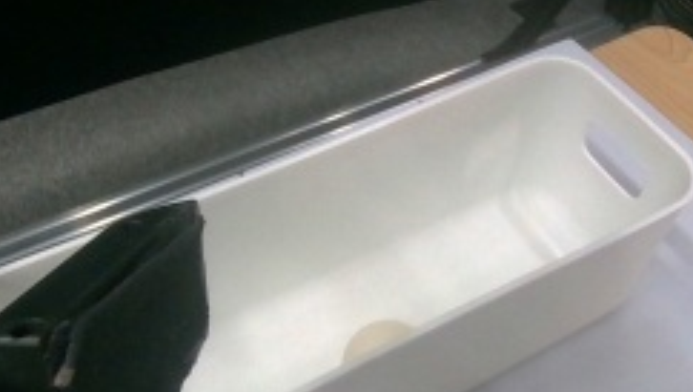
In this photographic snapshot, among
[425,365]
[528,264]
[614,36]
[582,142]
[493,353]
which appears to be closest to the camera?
[425,365]

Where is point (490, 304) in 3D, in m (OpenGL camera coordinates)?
(0.050, -0.038, -0.212)

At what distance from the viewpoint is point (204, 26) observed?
121.6 centimetres

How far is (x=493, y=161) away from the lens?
320 mm

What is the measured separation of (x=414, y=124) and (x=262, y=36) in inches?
41.52

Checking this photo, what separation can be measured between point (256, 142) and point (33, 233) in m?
0.452

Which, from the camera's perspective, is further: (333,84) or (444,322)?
(333,84)

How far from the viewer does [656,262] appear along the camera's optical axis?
0.315 m

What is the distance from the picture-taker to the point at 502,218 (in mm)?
340

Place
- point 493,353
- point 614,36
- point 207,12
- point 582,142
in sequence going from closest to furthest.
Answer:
point 493,353, point 582,142, point 207,12, point 614,36

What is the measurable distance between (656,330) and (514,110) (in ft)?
0.424

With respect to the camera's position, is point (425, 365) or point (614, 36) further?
point (614, 36)

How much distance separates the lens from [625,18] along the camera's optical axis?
1404mm

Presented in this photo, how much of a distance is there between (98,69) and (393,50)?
63.5 cm

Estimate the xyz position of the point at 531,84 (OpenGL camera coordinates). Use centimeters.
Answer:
(8.8, 5.3, -29.0)

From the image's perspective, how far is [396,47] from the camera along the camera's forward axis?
1470mm

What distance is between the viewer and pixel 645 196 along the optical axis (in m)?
0.262

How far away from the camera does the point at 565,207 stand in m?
0.320

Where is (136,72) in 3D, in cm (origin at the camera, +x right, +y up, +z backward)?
(-40.1, 23.7, -124.4)

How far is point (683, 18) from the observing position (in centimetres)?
133.0

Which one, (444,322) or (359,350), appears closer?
(444,322)

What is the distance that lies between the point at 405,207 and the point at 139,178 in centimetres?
109.3

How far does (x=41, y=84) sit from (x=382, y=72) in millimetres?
681
